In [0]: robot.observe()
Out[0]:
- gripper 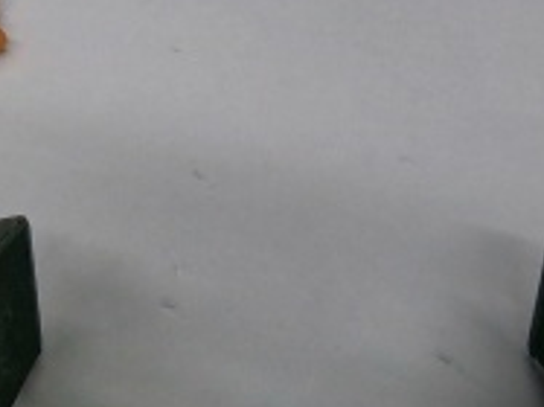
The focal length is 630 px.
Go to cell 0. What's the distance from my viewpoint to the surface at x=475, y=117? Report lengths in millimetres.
129 millimetres
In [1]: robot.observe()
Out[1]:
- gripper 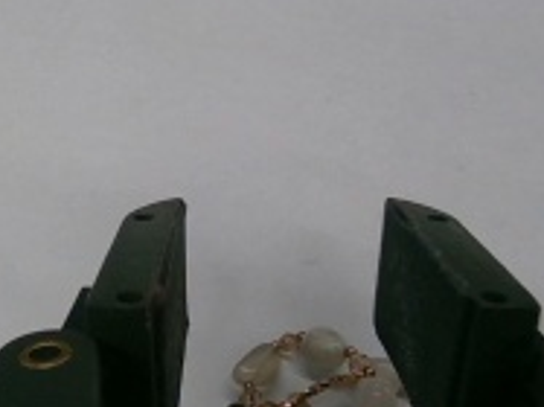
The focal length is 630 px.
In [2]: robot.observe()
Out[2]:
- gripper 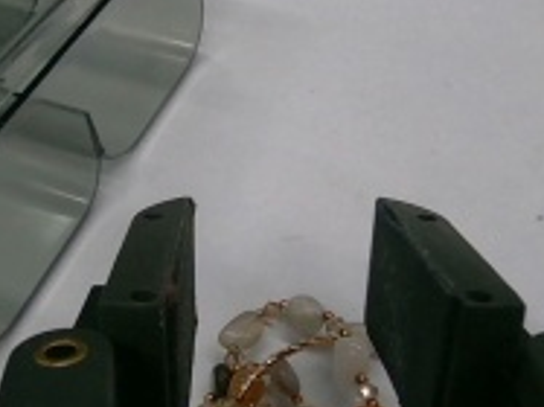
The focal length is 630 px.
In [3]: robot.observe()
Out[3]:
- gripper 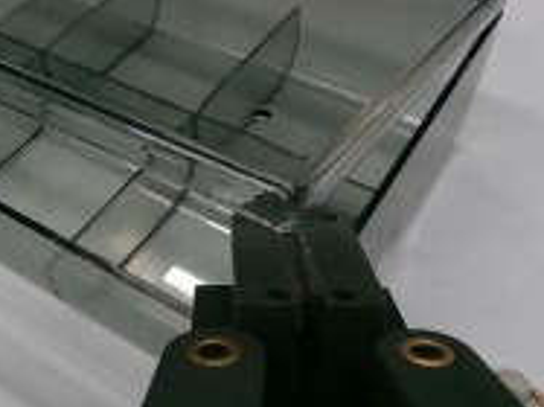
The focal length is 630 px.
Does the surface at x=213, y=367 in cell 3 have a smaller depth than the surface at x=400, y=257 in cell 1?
Yep
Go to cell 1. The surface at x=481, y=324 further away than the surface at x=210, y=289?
Nope
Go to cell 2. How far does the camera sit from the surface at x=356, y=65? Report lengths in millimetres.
188 millimetres
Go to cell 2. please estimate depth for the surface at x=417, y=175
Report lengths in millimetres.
163 millimetres
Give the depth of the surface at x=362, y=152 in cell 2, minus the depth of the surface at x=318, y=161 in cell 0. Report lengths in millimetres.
47 millimetres
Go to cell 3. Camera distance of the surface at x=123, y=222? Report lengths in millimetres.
183 millimetres
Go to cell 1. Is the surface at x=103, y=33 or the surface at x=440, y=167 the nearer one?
The surface at x=440, y=167
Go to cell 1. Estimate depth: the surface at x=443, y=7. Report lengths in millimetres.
194 millimetres
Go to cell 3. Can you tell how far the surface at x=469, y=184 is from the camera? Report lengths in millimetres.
195 millimetres
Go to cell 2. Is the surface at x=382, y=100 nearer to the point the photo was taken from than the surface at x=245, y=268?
Nope
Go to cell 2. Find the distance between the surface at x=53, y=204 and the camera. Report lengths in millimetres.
157 millimetres
